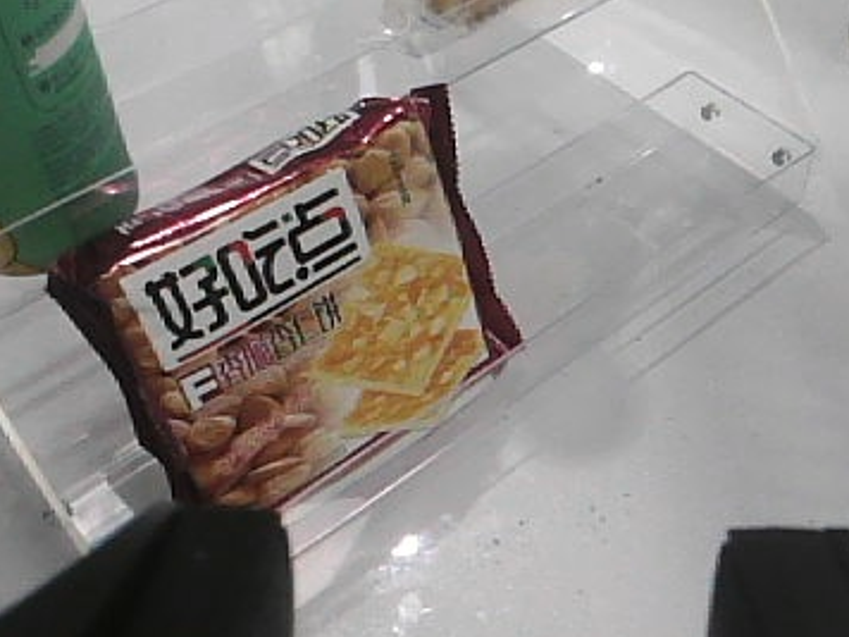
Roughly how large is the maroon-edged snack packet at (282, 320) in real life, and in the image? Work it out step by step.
Physical size ≈ 13.4 cm
Edge pixels: (128, 401), (471, 223)
Apparent size = √((471 - 128)² + (401 - 223)²) = 386 px
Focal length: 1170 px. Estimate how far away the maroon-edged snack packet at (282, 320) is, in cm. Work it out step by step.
Distance from the camera = focal length × physical size / apparent size = 1170 × 13.4 / 386 = 40.6 cm
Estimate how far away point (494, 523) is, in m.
0.429
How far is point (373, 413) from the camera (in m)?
0.420
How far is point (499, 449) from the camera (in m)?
0.450
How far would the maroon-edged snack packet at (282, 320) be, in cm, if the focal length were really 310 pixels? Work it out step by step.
Distance from the camera = focal length × physical size / apparent size = 310 × 13.4 / 386 = 10.8 cm
